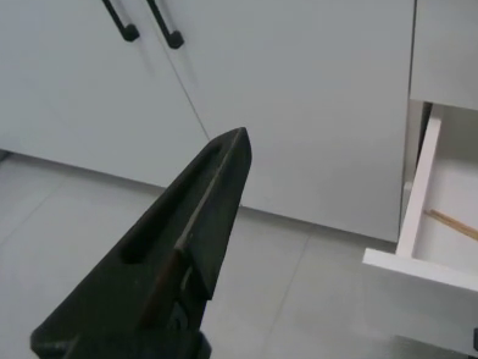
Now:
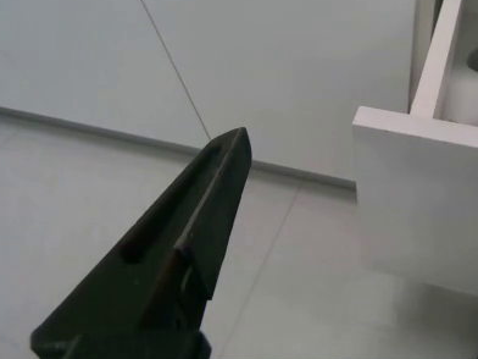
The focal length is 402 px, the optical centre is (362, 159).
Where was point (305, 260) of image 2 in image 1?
[317, 298]
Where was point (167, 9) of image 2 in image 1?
[212, 114]
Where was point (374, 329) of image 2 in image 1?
[374, 356]
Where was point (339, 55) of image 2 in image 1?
[347, 153]
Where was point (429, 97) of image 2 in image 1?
[413, 224]
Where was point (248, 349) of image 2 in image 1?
out of view
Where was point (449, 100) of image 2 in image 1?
[432, 189]
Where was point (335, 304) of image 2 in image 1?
[342, 336]
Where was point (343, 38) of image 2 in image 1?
[350, 143]
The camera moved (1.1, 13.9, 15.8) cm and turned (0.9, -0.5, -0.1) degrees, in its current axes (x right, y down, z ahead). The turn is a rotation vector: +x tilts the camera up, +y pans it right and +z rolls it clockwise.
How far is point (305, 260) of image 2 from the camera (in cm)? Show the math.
Match in image 1: (317, 298)
Lens distortion: small
With the camera's turn undone = (317, 298) rotated by (-0.9, 0.5, 0.1) degrees = (320, 305)
Shift in y = 305 - 260 = 45 px
Pixels from centre = 305 - 159 = 146 px
Depth = (focal length · move down - pixels from centre · move ahead) / shift = (402 · 13.9 - 146 · 15.8) / 45 = (5587.8 - 2306.8) / 45 = 3281 / 45 = 72.9 cm
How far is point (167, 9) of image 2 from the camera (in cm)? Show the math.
Match in image 1: (212, 114)
Lens distortion: small
With the camera's turn undone = (212, 114) rotated by (-0.9, 0.5, 0.1) degrees = (216, 120)
Shift in y = 120 - 9 = 111 px
Pixels from centre = 120 - 159 = -39 px
Depth = (focal length · move down - pixels from centre · move ahead) / shift = (402 · 13.9 - (-39) · 15.8) / 111 = (5587.8 - (-616.2)) / 111 = 6204 / 111 = 55.9 cm
